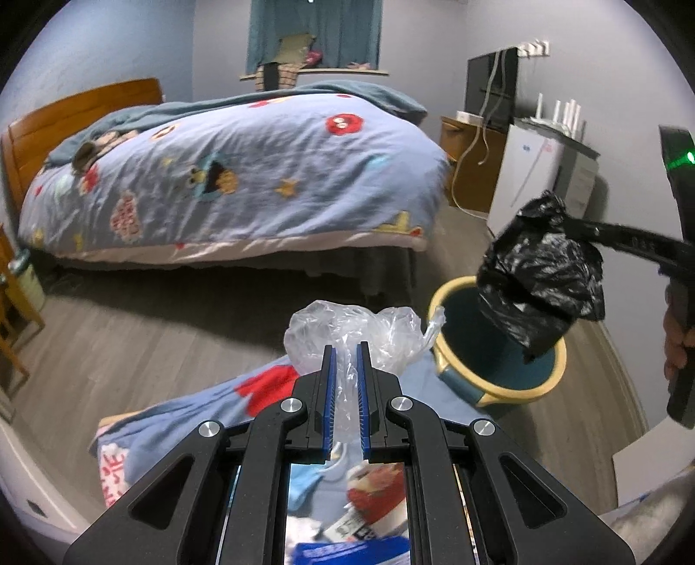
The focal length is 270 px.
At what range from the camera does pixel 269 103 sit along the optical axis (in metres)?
0.544

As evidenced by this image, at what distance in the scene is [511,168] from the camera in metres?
0.878

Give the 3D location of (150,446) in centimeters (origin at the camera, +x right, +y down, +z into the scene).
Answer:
(-24.6, 19.9, 22.1)

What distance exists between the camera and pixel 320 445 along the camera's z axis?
2.39 inches

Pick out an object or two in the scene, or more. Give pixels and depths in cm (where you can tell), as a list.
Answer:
- bin (542, 383): 30.3 cm
- clear plastic bag (352, 330)
- black bag (539, 278): 18.3 cm

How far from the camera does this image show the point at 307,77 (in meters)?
2.245

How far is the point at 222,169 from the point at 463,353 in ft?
2.258

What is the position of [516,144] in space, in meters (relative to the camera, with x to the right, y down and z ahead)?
(0.686, -0.578, 0.811)

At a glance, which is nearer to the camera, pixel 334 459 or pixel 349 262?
pixel 334 459

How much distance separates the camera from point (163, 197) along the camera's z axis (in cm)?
53.6

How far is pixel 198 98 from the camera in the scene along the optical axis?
7.515ft

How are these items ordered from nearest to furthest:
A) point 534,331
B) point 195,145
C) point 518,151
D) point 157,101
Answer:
point 534,331
point 195,145
point 518,151
point 157,101

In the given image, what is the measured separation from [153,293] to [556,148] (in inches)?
56.98

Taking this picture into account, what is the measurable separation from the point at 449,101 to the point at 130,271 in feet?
10.259

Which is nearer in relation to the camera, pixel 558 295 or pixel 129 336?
pixel 558 295

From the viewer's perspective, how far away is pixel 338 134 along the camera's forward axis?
46.1 cm

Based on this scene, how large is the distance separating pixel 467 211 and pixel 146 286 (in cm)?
161.0

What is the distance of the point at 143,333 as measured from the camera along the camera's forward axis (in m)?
0.638
